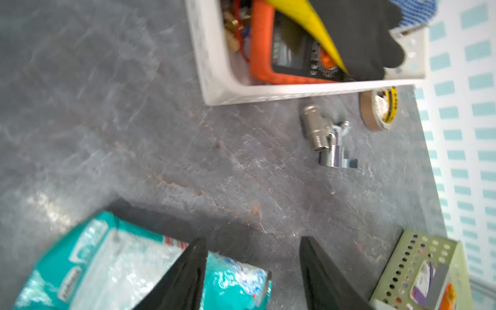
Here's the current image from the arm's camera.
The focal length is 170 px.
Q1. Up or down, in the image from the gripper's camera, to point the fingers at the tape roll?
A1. up

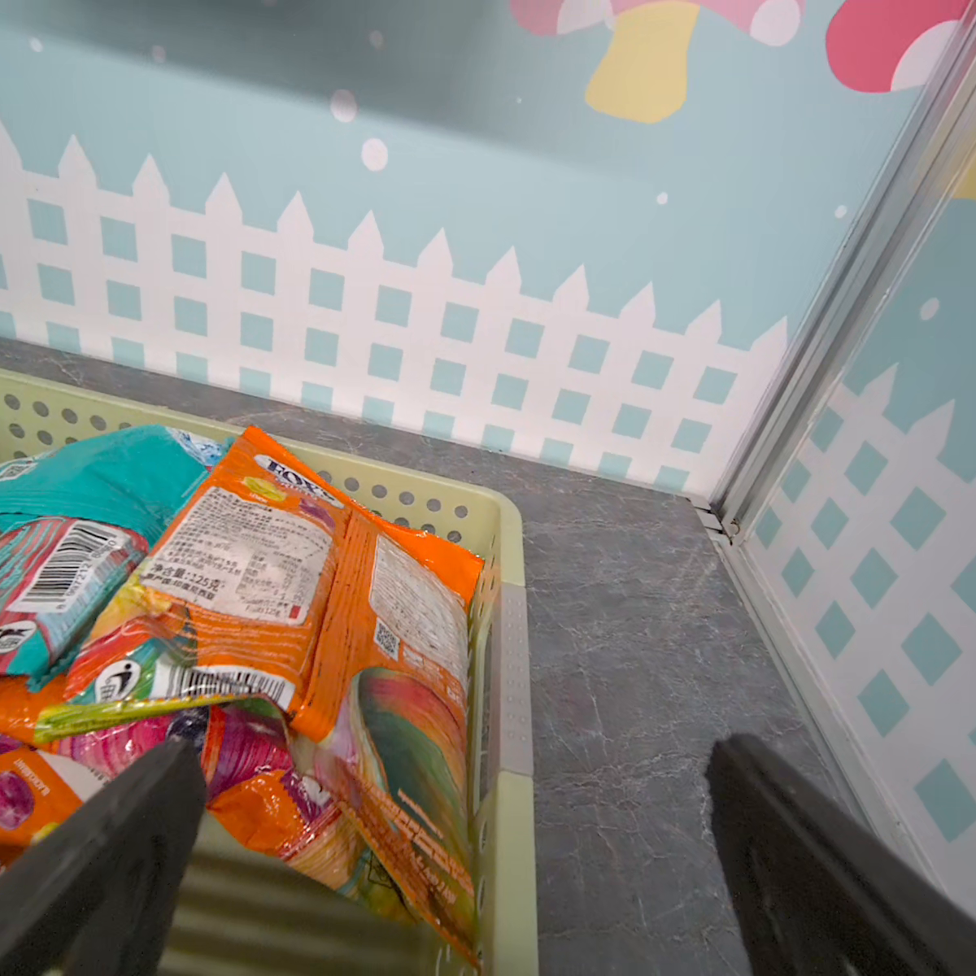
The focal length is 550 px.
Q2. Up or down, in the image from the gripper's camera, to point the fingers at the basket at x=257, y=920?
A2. down

